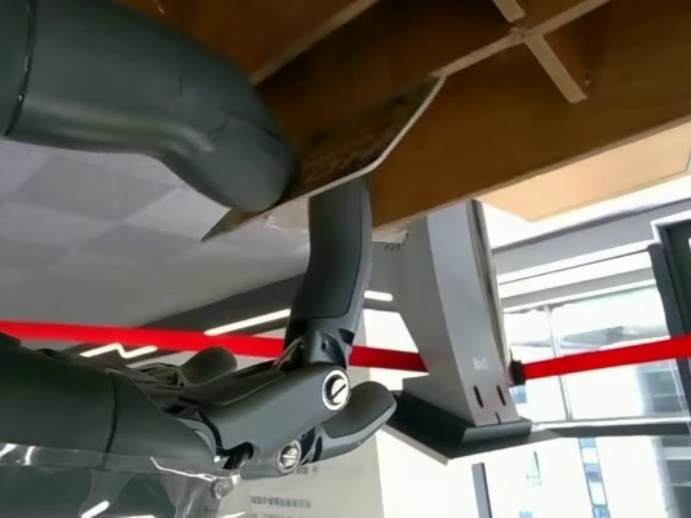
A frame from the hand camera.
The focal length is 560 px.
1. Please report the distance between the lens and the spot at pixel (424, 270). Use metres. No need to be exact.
1.36 m
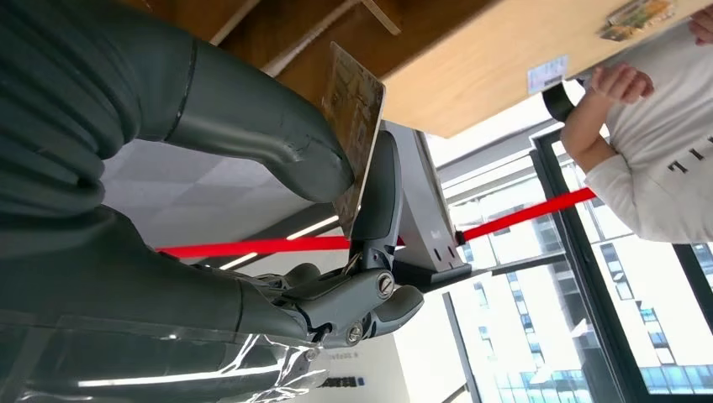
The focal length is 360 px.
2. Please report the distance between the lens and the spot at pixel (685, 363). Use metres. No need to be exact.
2.79 m
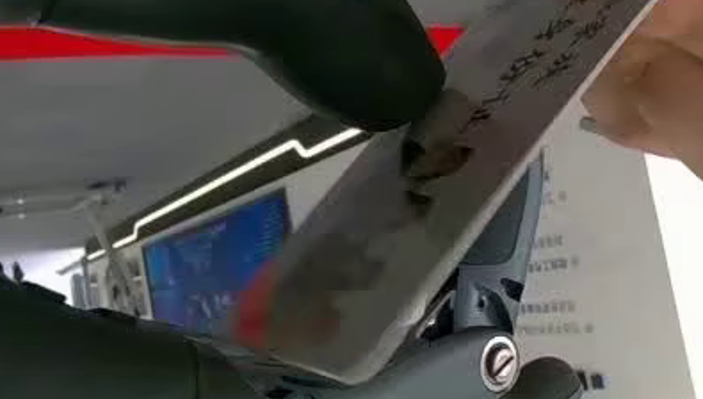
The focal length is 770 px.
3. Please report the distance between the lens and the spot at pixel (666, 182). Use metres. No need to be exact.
3.15 m
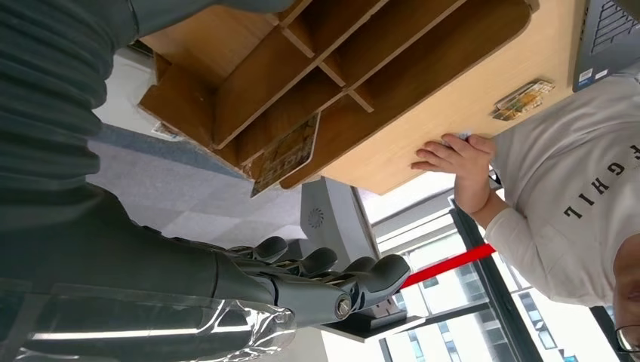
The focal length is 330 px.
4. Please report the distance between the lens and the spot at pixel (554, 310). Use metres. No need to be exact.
3.05 m
